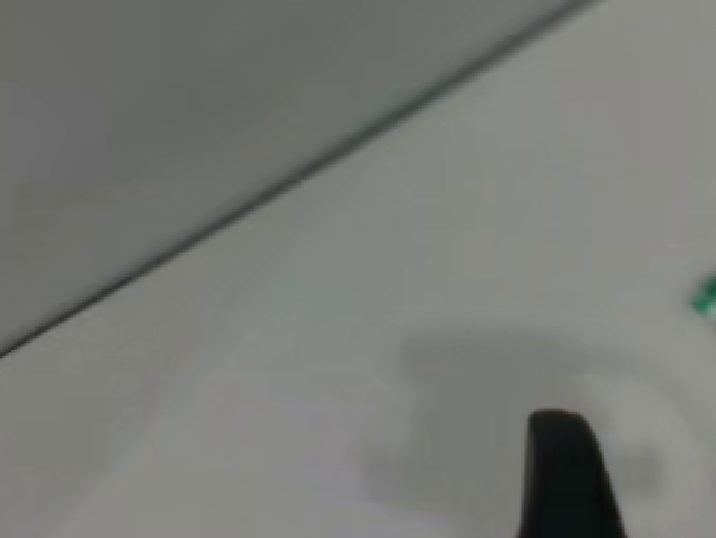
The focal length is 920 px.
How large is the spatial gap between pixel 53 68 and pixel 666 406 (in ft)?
1.199

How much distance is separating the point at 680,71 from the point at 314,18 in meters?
0.234

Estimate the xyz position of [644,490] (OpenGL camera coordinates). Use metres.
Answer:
(0.162, -0.125, -0.520)

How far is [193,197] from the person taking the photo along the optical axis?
0.550 m

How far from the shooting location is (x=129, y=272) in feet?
1.969

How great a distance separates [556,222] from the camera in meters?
0.550

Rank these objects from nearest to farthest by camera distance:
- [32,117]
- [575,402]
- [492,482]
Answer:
[492,482] → [32,117] → [575,402]

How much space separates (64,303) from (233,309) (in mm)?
107

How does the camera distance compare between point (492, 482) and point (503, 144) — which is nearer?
point (492, 482)

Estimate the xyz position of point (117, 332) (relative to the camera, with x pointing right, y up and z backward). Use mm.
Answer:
(-152, -40, -599)

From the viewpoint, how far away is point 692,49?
0.544 meters

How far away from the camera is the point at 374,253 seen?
0.571 meters

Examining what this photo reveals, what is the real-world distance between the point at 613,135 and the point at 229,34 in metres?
0.246

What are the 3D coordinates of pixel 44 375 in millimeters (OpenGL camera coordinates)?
(-198, -67, -606)

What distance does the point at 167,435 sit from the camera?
58.4 centimetres

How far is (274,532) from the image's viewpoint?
562 millimetres

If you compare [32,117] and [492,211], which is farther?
[492,211]

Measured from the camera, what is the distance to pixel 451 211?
0.564 m

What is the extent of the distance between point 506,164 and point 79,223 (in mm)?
248

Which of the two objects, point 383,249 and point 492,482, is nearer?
point 492,482

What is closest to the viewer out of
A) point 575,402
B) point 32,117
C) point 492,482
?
point 492,482

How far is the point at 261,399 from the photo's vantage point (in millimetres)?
574

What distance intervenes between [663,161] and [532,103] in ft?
0.281
